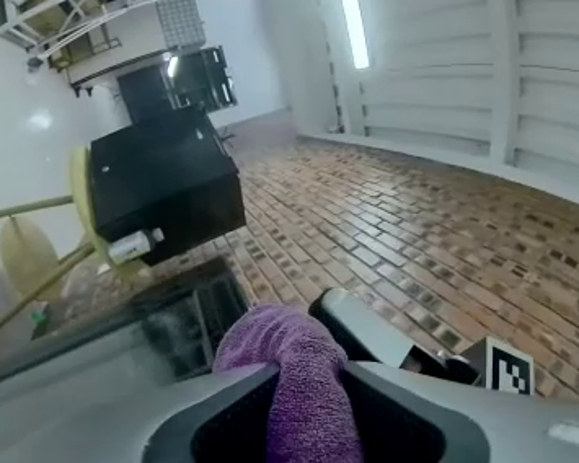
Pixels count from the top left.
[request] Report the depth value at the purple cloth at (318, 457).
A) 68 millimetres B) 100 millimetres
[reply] A
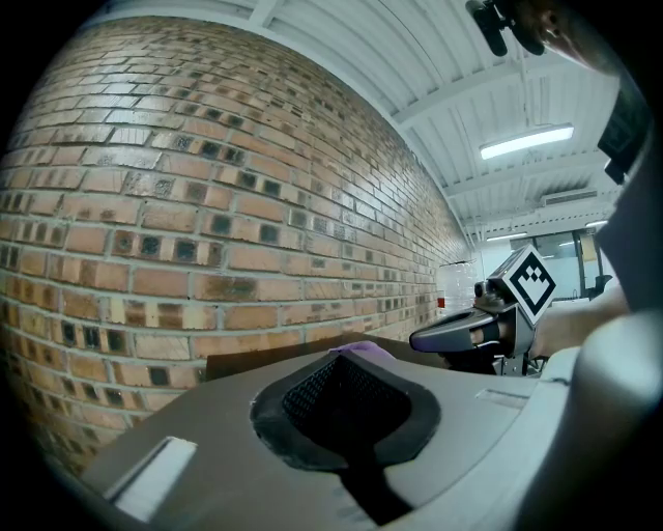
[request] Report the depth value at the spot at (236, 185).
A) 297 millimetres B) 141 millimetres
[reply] A
